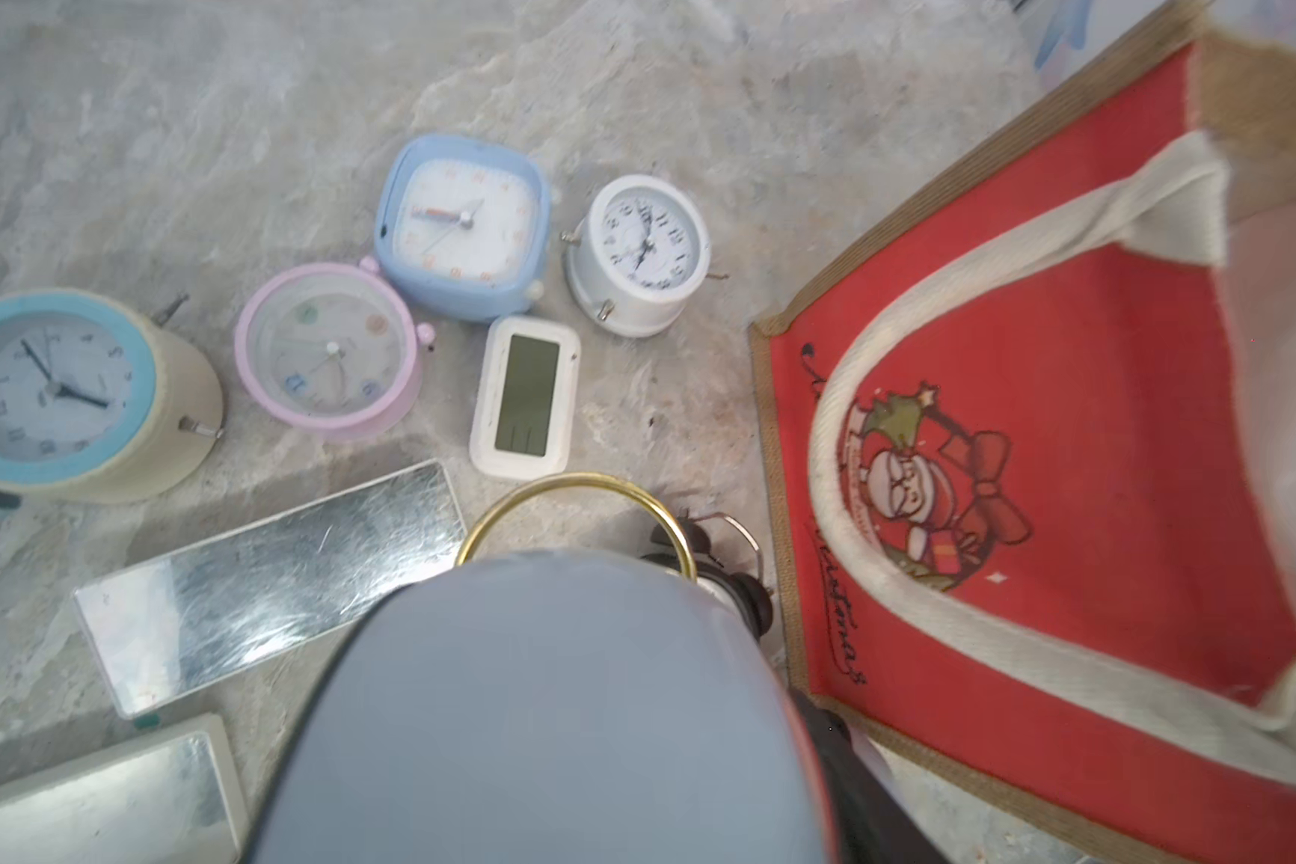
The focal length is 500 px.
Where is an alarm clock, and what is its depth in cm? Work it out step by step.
Location: (461, 233)
Opposite edges: (454, 317), (470, 139)
Span in the image = √((470 − 454)² + (317 − 139)²) = 179 px
Physical span ≈ 9.8 cm
Depth = focal length × physical span ÷ span in the image = 500 × 9.8 ÷ 179 = 27.4 cm
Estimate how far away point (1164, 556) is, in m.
0.149
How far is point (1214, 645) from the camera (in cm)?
13.8
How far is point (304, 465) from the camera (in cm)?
27.2
